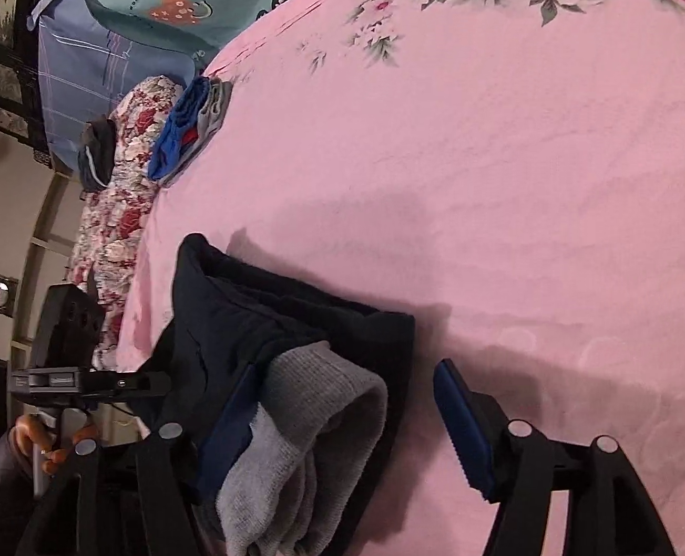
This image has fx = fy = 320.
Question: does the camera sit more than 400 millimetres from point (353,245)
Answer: No.

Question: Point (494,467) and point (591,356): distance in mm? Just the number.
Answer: 73

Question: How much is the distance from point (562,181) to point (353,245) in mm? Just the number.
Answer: 127

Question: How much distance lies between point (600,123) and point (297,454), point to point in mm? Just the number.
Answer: 202

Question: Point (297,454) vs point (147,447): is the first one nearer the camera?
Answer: No.

